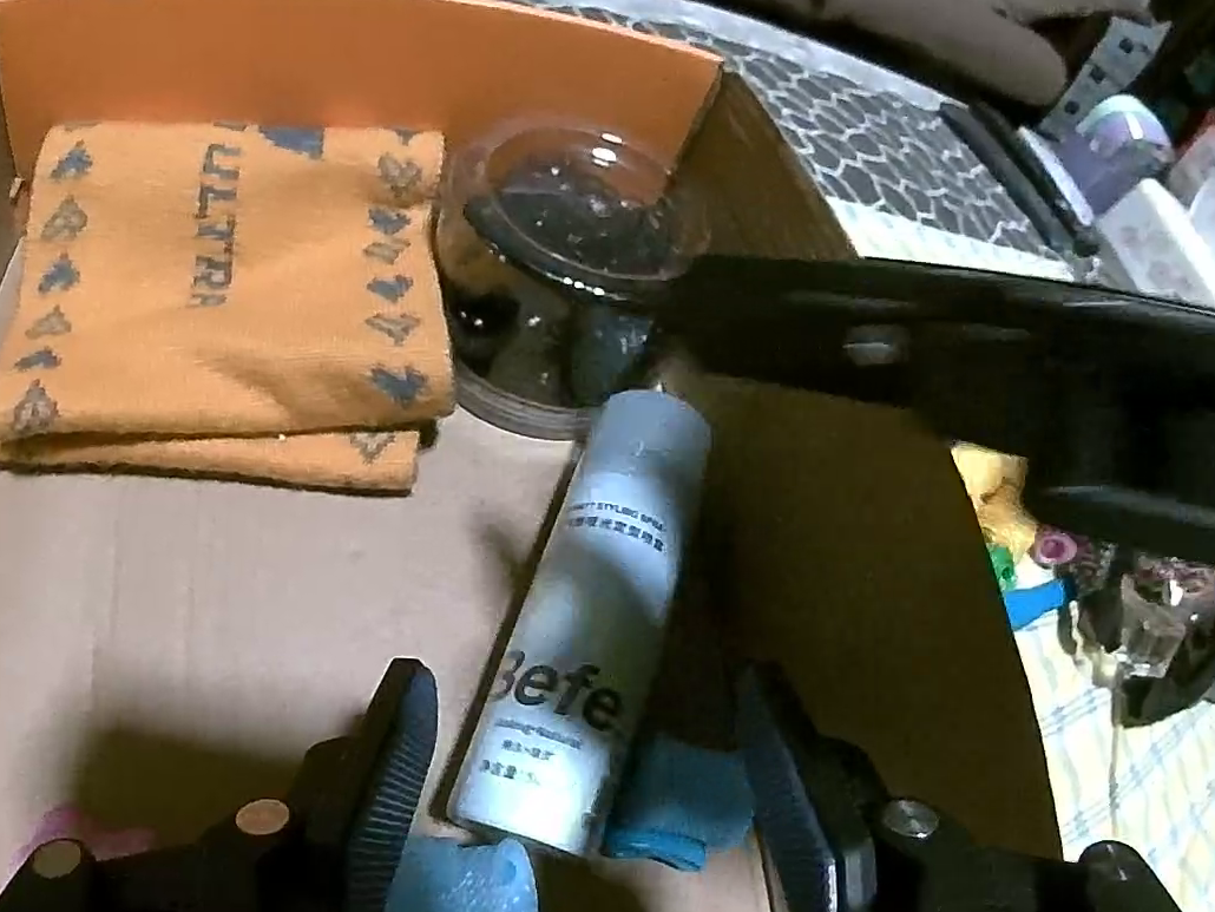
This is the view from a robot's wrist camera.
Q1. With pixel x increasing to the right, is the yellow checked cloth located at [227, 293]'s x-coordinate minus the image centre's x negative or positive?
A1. negative

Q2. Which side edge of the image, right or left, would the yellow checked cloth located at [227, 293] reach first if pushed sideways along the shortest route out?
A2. left

